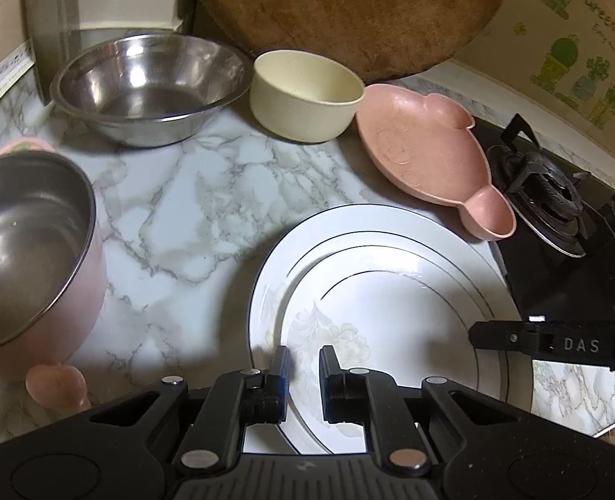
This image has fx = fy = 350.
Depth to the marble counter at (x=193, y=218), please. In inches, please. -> ~9.8 inches
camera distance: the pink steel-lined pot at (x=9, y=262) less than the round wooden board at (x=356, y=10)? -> yes
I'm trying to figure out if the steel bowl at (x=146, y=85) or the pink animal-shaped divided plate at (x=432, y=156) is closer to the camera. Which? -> the steel bowl
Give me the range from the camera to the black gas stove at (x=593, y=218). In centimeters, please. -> ~35.9 centimeters
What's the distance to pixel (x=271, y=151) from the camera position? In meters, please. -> ~0.318 meters
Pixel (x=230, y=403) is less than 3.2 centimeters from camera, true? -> no
